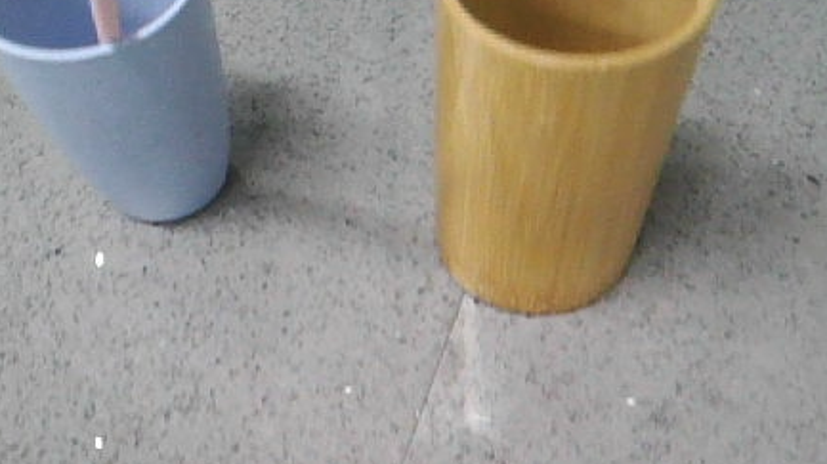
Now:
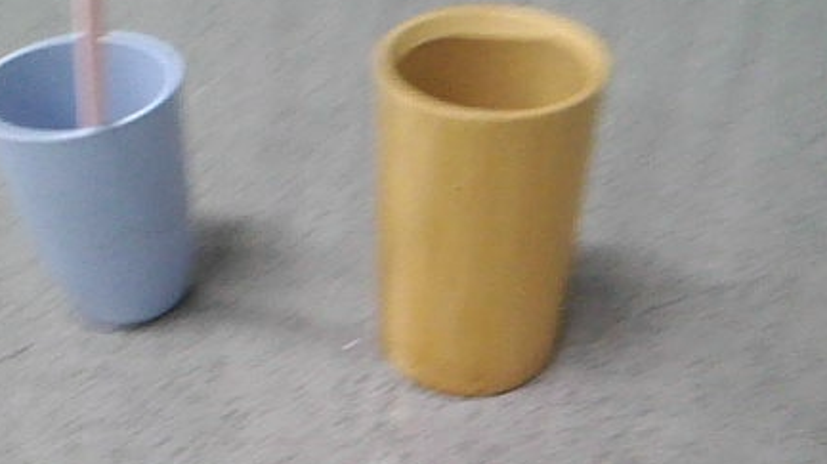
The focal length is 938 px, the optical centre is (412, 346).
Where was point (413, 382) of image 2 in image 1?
[477, 298]
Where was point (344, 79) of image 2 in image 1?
out of view
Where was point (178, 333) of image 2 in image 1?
[222, 230]
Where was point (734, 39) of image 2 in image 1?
out of view
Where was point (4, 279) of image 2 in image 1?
[32, 158]
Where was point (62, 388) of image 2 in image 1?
[107, 295]
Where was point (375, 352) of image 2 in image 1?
[435, 257]
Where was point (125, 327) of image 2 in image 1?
[164, 224]
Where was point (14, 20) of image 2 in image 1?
out of view
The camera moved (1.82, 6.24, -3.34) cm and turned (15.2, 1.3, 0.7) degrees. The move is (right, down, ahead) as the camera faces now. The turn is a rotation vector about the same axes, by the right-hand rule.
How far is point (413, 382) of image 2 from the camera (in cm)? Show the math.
In image 1: (477, 298)
Lens distortion: small
Without the rotation = (477, 298) rotated by (-15.2, -1.3, -0.7) degrees = (458, 549)
Disparity in y = 549 - 382 = 167 px
Pixels from centre = 549 - 346 = 203 px
Depth = (focal length × move down - pixels from centre × move ahead) / disparity = (938 × 6.24 - 203 × (-3.34)) / 167 = (5853.12 - (-678.02)) / 167 = 6531.14 / 167 = 39.1 cm
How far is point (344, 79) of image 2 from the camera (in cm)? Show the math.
In image 1: out of view, so can't triangulate
Depth ≈ 58.3 cm
